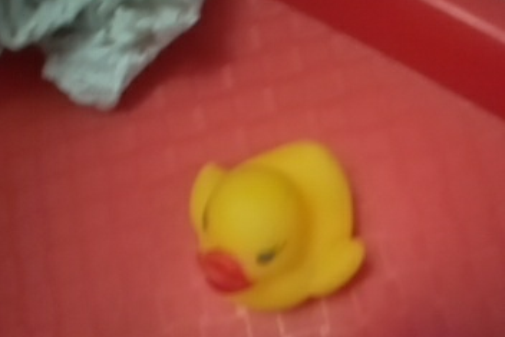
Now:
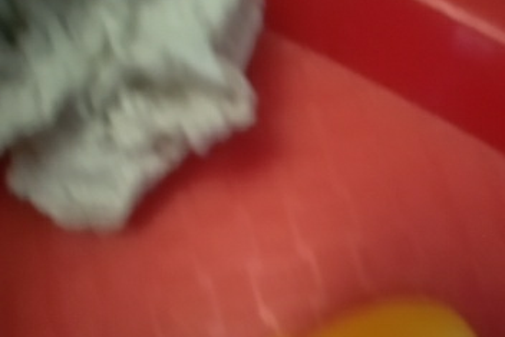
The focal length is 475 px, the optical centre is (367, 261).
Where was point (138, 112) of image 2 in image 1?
[127, 21]
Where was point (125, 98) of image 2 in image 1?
[119, 12]
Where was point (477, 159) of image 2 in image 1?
[367, 61]
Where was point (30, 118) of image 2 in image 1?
[58, 20]
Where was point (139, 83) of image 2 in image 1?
[129, 2]
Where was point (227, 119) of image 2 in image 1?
[181, 23]
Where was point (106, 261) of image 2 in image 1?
[108, 132]
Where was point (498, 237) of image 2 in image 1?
[379, 115]
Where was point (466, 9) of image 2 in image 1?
out of view
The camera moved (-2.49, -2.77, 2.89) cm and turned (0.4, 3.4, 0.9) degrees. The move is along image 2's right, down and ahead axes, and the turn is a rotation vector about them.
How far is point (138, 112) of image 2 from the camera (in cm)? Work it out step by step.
Match in image 1: (127, 21)
Lens distortion: too large to triangulate
Depth by eye ≈ 6.0 cm
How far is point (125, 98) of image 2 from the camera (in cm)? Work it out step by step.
Match in image 1: (119, 12)
Lens distortion: too large to triangulate
Depth by eye ≈ 5.9 cm
